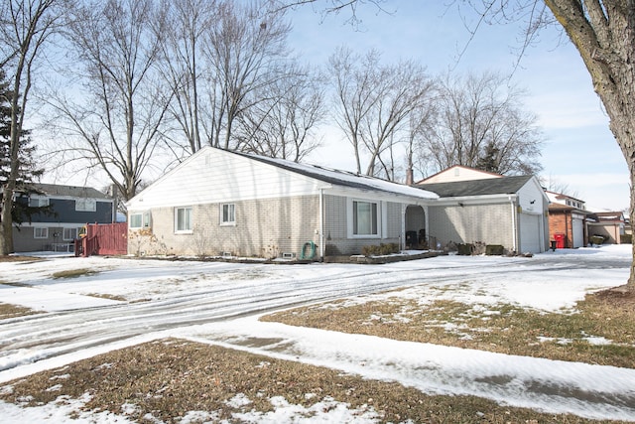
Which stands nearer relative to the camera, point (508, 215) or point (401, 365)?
point (401, 365)

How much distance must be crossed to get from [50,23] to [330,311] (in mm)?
23746

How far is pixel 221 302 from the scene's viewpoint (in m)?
8.66

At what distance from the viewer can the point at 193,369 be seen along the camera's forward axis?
4273 mm

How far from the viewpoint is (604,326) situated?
536 centimetres

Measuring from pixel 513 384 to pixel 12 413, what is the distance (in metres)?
3.97

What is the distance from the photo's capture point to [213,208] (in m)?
19.7

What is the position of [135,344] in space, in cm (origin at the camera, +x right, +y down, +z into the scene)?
(-226, 164, 547)

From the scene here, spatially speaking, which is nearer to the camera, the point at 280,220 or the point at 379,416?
the point at 379,416

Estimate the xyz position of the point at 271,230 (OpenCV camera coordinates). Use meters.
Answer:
(-1.85, 0.76, 17.66)

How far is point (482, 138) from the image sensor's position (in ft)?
148

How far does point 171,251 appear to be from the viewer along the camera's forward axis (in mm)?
21219

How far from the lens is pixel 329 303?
7824 millimetres

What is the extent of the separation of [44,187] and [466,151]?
135 ft

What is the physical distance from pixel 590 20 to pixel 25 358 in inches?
340

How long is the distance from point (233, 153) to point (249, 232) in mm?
3546

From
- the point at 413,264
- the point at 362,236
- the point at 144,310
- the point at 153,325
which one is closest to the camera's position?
the point at 153,325

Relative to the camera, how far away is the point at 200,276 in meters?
12.5

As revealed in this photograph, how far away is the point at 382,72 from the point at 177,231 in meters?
24.0

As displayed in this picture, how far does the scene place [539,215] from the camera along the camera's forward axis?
24.2 meters

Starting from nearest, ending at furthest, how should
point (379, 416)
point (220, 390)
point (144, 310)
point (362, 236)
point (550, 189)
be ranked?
point (379, 416), point (220, 390), point (144, 310), point (362, 236), point (550, 189)

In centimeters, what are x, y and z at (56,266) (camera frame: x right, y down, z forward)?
(-1026, 214, 1728)

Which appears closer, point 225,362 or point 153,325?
point 225,362
